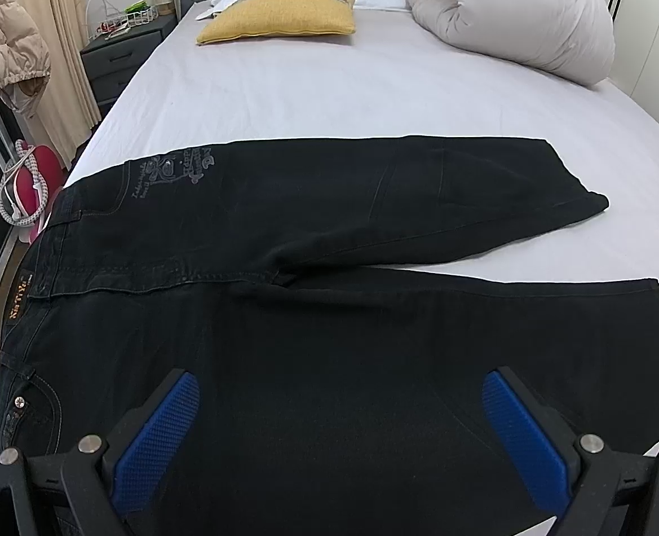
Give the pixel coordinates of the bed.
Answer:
(338, 102)

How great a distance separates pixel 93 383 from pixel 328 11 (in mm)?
917

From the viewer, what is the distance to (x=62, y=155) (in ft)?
4.061

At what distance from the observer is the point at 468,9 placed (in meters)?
0.667

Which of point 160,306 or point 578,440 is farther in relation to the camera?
point 160,306

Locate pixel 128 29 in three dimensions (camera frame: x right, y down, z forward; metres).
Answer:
(-1.086, -1.257, 1.239)

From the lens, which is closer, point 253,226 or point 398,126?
point 253,226

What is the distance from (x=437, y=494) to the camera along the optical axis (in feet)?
0.601

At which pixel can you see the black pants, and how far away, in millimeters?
[338,329], 256 millimeters

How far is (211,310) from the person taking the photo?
256 millimetres

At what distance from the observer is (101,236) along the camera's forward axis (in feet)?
0.964

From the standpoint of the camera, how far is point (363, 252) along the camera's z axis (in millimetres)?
302

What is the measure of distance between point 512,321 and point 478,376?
0.219 feet

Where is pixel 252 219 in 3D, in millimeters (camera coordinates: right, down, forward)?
(-74, -47, 320)

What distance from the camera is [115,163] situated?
15.38 inches

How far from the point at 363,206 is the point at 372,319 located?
12.5cm

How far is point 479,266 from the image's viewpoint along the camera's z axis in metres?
0.319

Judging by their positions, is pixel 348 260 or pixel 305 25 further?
pixel 305 25

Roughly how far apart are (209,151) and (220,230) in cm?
13.9
